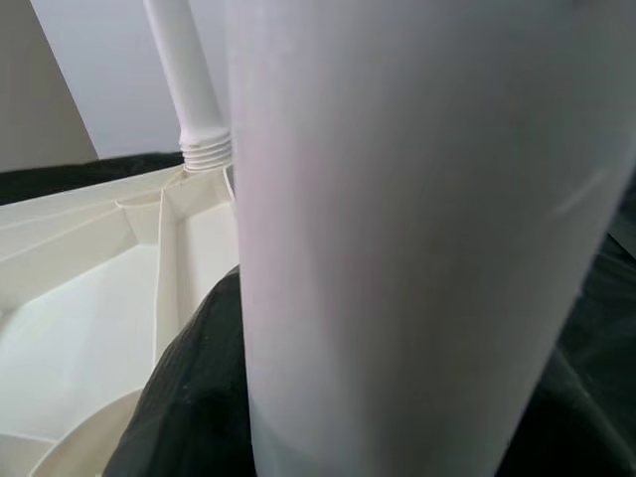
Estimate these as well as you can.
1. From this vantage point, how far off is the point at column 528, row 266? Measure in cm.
5.4 cm
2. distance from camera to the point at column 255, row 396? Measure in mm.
58 mm
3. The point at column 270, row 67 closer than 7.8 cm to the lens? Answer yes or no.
yes
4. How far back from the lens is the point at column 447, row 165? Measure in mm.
47 mm
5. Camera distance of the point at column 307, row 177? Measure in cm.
5.0 cm
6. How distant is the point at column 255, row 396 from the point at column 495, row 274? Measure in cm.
3.8 cm
